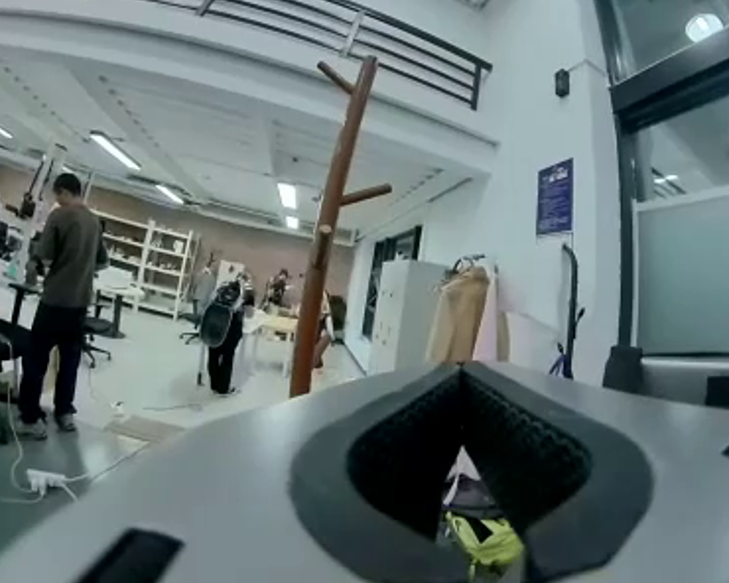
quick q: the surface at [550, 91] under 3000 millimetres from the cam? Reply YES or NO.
YES
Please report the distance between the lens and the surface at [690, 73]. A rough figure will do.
655 millimetres
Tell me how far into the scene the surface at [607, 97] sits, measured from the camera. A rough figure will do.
1195 millimetres
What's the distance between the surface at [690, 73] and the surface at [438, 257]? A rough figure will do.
2688 millimetres
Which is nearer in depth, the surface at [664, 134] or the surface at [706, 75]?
the surface at [706, 75]
